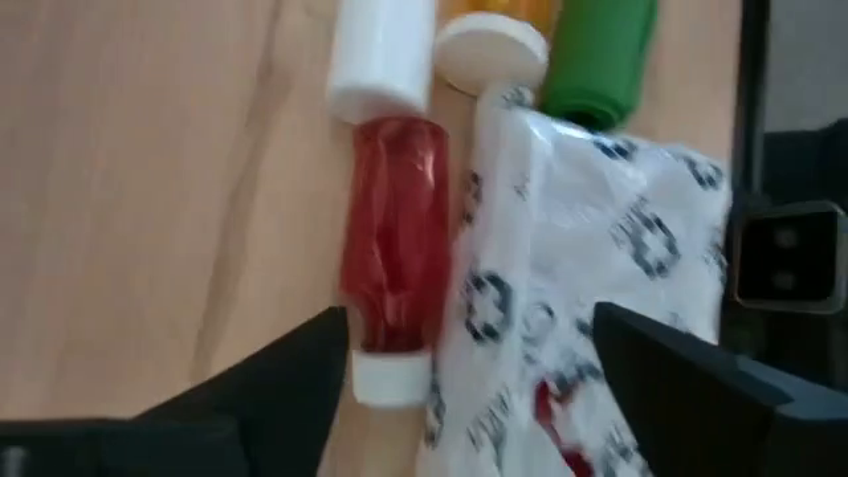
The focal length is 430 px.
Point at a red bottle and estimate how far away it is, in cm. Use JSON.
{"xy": [395, 260], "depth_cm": 15.8}
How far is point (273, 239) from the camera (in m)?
0.174
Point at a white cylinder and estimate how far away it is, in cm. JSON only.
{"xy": [380, 66], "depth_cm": 15.4}
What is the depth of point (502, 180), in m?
0.153
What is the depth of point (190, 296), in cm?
16.6
